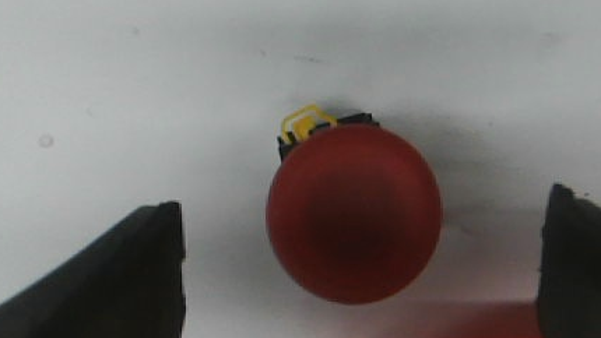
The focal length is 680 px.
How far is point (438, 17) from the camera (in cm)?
23.1
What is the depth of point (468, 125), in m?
0.231
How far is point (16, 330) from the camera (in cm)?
7.3
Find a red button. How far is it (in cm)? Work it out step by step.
Pixel: (355, 201)
Edges: (354, 125), (354, 302)
Size in pixels = 302 - 125 = 177 px
True size ~ 3.8 cm
Distance from the camera = focal length * true size / size in pixels = 680 * 3.8 / 177 = 14.6 cm
